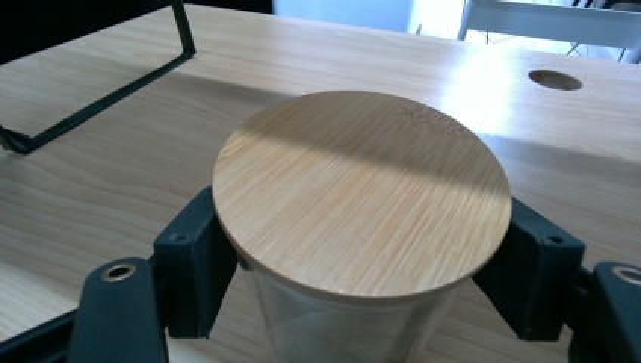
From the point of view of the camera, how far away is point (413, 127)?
0.250 feet

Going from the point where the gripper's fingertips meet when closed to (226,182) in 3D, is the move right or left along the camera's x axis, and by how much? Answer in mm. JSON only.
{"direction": "left", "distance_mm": 27}

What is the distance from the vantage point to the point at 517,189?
8.43 inches

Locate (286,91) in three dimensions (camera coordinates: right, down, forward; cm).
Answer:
(-3.1, -8.4, 31.1)

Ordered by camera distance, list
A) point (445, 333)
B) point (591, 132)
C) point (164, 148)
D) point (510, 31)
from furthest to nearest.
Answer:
point (510, 31) > point (591, 132) > point (164, 148) > point (445, 333)

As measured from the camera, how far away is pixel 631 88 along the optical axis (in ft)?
1.09

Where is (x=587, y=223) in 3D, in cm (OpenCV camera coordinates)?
(15.9, 2.5, 19.3)

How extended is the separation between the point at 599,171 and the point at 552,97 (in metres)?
0.11

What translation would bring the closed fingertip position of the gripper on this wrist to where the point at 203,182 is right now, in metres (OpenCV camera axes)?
(-0.085, -0.005, 0.103)

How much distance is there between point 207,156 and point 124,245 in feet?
0.27

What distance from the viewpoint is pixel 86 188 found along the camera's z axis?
0.21 meters

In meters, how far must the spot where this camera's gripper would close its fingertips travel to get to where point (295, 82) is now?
0.24

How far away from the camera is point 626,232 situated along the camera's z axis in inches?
7.42

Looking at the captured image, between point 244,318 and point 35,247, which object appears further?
point 35,247

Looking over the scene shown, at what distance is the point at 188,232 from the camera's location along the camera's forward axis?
0.07 metres

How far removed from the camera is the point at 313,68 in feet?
1.15

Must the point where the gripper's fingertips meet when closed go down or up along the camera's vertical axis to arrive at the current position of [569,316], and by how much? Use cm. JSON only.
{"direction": "down", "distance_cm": 2.0}

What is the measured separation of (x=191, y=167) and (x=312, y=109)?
0.556ft

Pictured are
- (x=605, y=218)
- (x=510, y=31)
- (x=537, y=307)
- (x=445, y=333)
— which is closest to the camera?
(x=537, y=307)

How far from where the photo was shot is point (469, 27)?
63.84 inches

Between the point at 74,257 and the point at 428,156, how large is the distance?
187 mm

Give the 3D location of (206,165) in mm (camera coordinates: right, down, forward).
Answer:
(-78, -10, 228)

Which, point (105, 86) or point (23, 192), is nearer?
point (23, 192)

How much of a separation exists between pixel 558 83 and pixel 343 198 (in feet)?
1.25

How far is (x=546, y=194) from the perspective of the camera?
0.693 ft

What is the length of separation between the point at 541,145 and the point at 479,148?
0.23m

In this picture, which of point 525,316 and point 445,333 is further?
point 445,333
